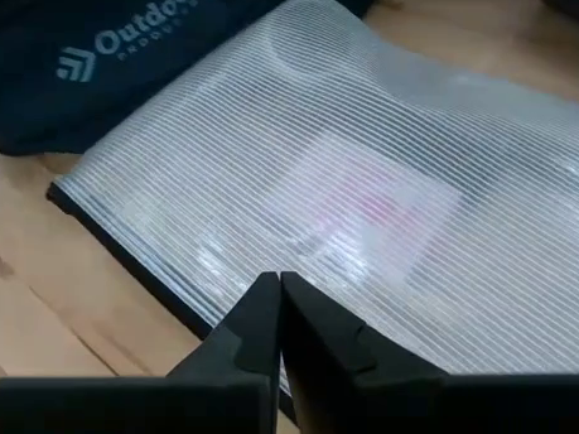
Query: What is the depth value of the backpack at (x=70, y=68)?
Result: 0.257 meters
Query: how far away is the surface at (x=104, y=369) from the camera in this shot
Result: 0.228 meters
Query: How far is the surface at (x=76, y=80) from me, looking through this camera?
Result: 0.260 meters
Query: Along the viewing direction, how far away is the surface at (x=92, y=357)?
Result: 0.232 meters
